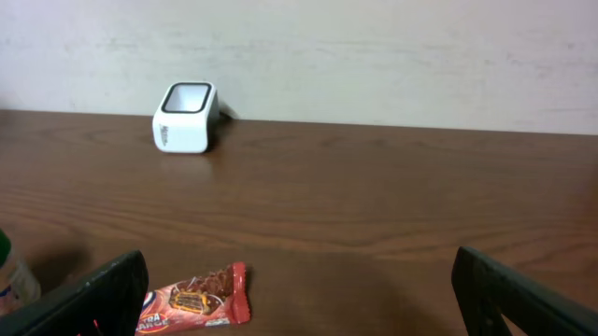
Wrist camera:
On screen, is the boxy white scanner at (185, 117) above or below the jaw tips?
Above.

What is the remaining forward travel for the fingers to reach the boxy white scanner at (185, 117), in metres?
Around 0.388 metres.

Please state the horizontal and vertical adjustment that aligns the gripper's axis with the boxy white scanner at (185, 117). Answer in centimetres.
Left by 17.4 centimetres, down by 5.3 centimetres.

